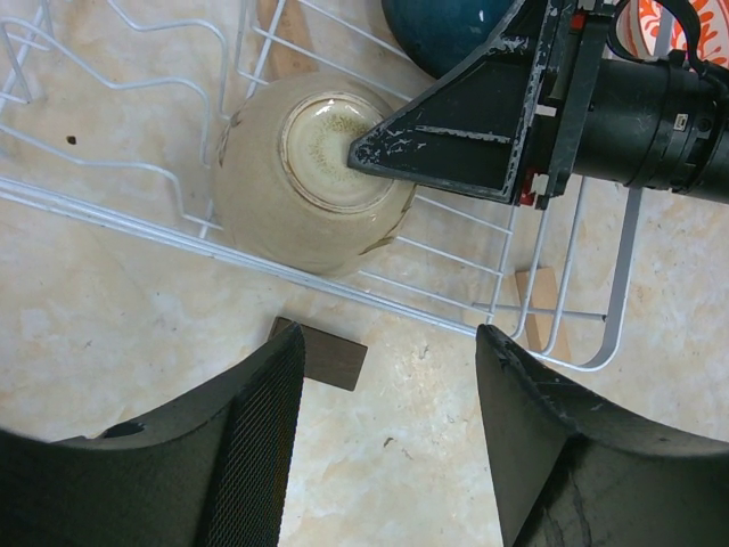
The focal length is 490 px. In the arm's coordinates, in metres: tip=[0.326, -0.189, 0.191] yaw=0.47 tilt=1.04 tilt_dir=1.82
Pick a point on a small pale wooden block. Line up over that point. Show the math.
Small pale wooden block: pixel (545, 279)
Spot straight below the gripper: (294, 339)
Gap right in the image: about 0.182 m
Gap up in the image: about 0.043 m
Image right, in the arm's axes = (cos(yaw), sin(yaw)) = (cos(0.47), sin(0.47)) = (0.892, 0.453)
Image up, in the arm's axes = (-sin(yaw), cos(yaw)) = (-0.453, 0.892)
Move = gap right * image right + gap up * image up = 0.182 * (0.892, 0.453) + 0.043 * (-0.453, 0.892) = (0.143, 0.121) m
Goal = tip + move = (0.326, -0.189) + (0.143, 0.121) = (0.469, -0.068) m
Distance to move = sqrt(0.143^2 + 0.121^2) = 0.187 m
Lined up already (within 0.02 m)? 0.187 >= 0.02, so no
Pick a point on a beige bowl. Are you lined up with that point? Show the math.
Beige bowl: pixel (310, 213)
Spot straight below the gripper: (294, 339)
Gap right in the image: about -0.009 m (measured parallel to the ground, though from here the point appears right of the landing spot)
Gap up in the image: about 0.058 m
Image right, in the arm's axes = (cos(yaw), sin(yaw)) = (cos(0.47), sin(0.47)) = (0.892, 0.453)
Image up, in the arm's axes = (-sin(yaw), cos(yaw)) = (-0.453, 0.892)
Move = gap right * image right + gap up * image up = -0.009 * (0.892, 0.453) + 0.058 * (-0.453, 0.892) = (-0.034, 0.048) m
Goal = tip + move = (0.326, -0.189) + (-0.034, 0.048) = (0.292, -0.141) m
Distance to move = sqrt((-0.034)^2 + 0.048^2) = 0.059 m
Lined up (within 0.02 m)? 0.059 >= 0.02, so no
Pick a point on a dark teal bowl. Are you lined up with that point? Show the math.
Dark teal bowl: pixel (441, 27)
Spot straight below the gripper: (294, 339)
Gap right in the image: about 0.075 m
Gap up in the image: about 0.190 m
Image right, in the arm's axes = (cos(yaw), sin(yaw)) = (cos(0.47), sin(0.47)) = (0.892, 0.453)
Image up, in the arm's axes = (-sin(yaw), cos(yaw)) = (-0.453, 0.892)
Move = gap right * image right + gap up * image up = 0.075 * (0.892, 0.453) + 0.190 * (-0.453, 0.892) = (-0.019, 0.203) m
Goal = tip + move = (0.326, -0.189) + (-0.019, 0.203) = (0.307, 0.014) m
Distance to move = sqrt((-0.019)^2 + 0.203^2) = 0.204 m
Lined up (within 0.02 m)? 0.204 >= 0.02, so no
